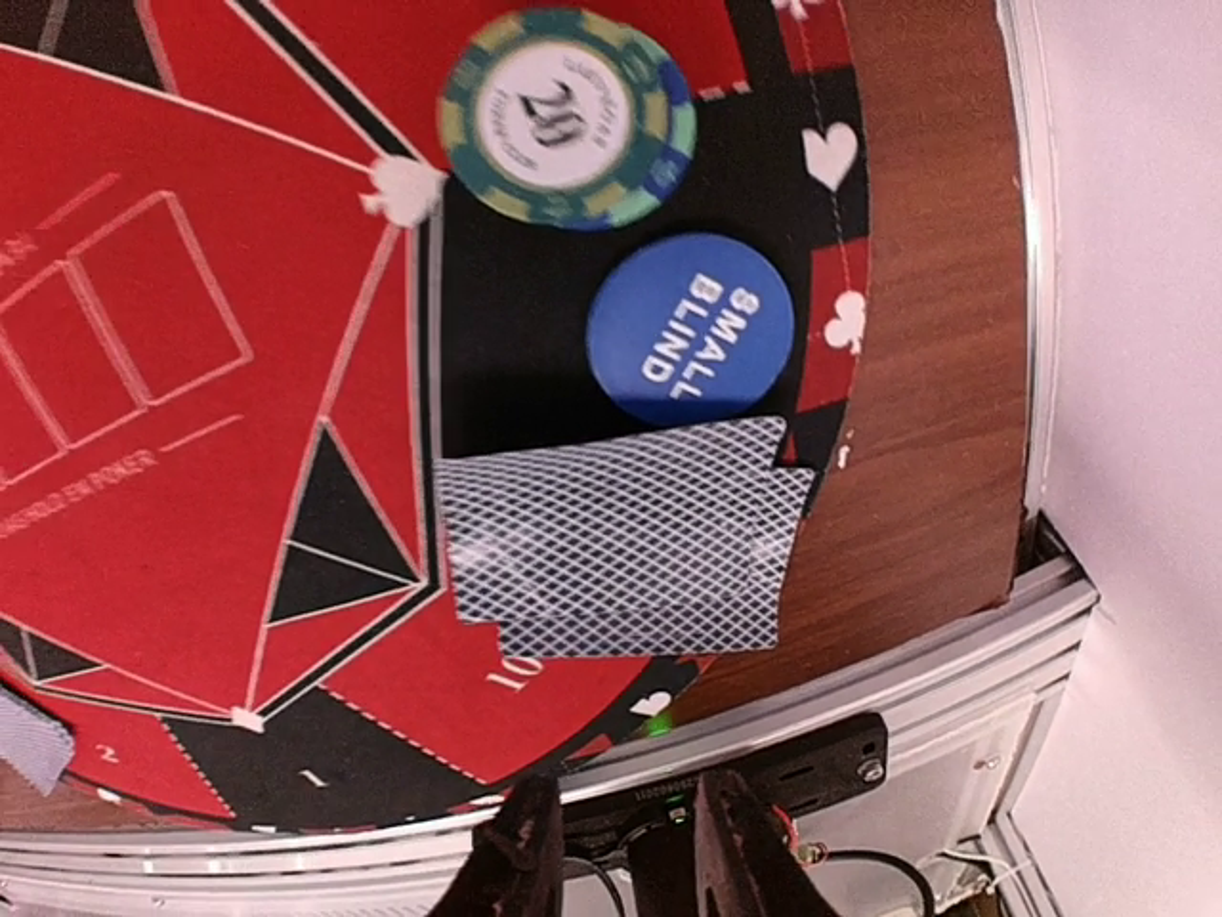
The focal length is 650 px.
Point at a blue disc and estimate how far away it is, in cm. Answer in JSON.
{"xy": [690, 335], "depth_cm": 14.5}
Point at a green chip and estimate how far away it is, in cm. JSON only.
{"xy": [554, 115], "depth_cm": 10.1}
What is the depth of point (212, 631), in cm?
18.0
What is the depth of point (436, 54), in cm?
10.9
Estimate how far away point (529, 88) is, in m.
0.10
